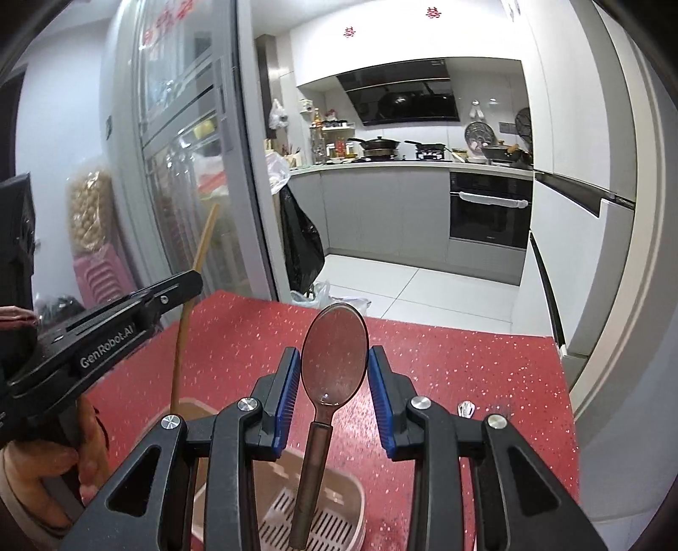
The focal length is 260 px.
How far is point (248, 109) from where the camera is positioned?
1.326 feet

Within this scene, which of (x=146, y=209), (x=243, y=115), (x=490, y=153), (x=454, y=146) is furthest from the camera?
(x=454, y=146)

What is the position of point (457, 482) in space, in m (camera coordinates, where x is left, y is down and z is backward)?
(-0.030, 0.047, -0.044)

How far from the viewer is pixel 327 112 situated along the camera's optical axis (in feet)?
6.994

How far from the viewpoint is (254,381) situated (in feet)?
1.149

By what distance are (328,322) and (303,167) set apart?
224.9 centimetres

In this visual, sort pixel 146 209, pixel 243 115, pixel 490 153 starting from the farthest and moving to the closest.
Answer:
pixel 490 153, pixel 146 209, pixel 243 115

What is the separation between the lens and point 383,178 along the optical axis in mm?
1722

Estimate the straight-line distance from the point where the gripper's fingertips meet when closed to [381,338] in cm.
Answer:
29.5

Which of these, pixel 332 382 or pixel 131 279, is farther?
pixel 131 279

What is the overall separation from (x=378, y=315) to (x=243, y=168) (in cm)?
115.6

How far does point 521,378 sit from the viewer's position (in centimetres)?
27.5

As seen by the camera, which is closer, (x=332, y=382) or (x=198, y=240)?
(x=332, y=382)

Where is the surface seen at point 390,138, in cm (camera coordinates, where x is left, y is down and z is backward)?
(-51.5, -132.3, -198.5)

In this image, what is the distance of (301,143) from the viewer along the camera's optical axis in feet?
6.928

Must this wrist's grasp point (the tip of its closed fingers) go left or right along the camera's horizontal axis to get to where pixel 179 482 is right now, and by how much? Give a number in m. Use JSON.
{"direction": "left", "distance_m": 0.043}

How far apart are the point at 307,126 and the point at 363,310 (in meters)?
1.867

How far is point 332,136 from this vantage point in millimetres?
2158

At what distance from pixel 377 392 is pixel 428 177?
1748mm

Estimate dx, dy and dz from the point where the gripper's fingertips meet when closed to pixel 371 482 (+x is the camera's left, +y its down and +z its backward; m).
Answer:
(-0.038, 0.155, -0.074)

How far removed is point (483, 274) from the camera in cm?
160.4

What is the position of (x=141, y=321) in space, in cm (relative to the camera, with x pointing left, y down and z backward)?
(8.2, 1.4, -9.0)

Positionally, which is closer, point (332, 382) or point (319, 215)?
point (332, 382)

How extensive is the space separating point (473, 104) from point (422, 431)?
7.568 ft

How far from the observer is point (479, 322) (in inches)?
49.34

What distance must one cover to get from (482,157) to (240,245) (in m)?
1.966

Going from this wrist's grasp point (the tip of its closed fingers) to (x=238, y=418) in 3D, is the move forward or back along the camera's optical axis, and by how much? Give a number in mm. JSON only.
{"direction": "back", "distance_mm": 59}
